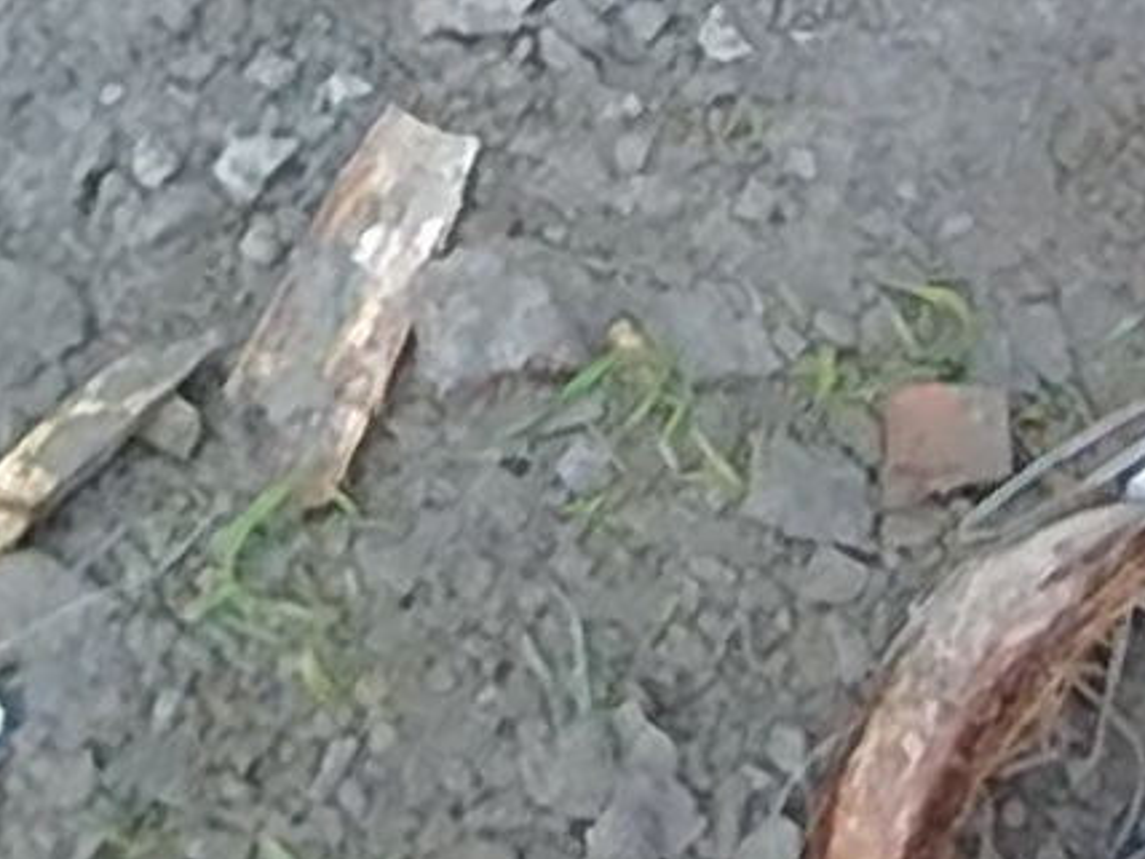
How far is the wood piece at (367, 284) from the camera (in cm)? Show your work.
Endpoints: (446, 130), (272, 481)
Real size ~ 15.9 cm
Size in the image = sqrt((446 - 272)**2 + (481 - 130)**2) = 392 px
Focal length ~ 1870 px
Depth = focal length * real size / size in the image = 1870 * 15.9 / 392 = 75.8 cm
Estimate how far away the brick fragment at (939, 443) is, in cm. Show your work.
Endpoints: (880, 443), (1013, 443)
Real size ~ 5.1 cm
Size in the image = 1013 - 880 = 133 px
Depth = focal length * real size / size in the image = 1870 * 5.1 / 133 = 71.7 cm
